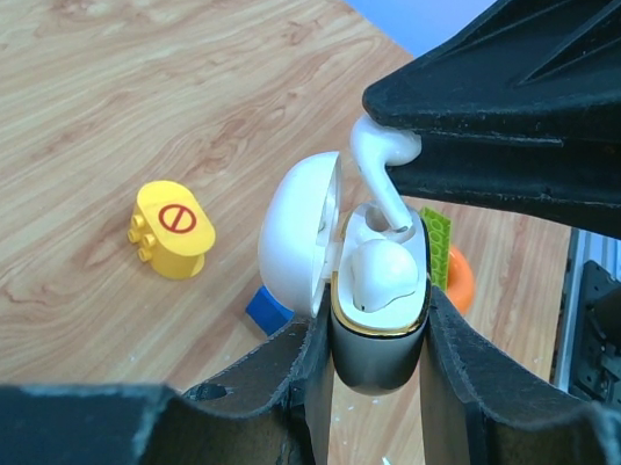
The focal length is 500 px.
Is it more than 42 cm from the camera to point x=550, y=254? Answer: Yes.
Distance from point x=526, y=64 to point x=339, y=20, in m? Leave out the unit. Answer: 0.624
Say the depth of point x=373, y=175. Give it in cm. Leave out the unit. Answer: 12.6
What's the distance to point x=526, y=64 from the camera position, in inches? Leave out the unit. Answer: 4.4
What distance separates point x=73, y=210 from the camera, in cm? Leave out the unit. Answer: 36.2
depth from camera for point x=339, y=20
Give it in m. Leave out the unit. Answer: 0.684
